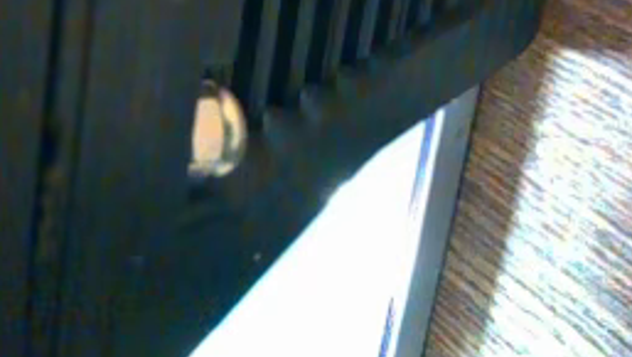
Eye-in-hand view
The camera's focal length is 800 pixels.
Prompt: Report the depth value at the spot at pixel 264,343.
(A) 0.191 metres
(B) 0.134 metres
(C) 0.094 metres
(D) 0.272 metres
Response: B

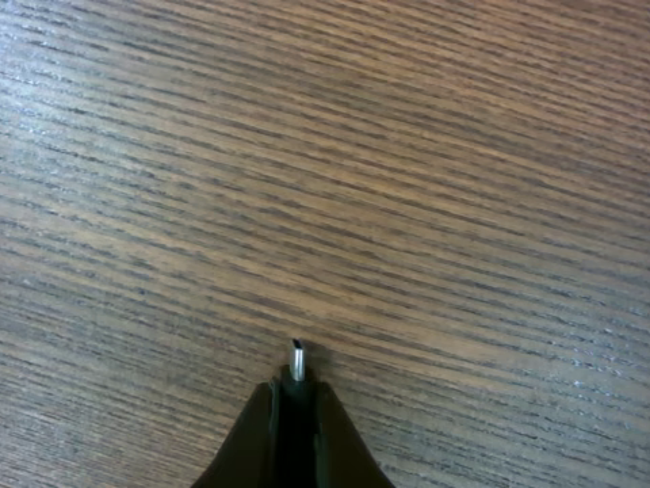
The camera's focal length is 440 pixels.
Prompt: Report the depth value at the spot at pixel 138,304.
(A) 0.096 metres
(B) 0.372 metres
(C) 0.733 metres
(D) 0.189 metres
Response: A

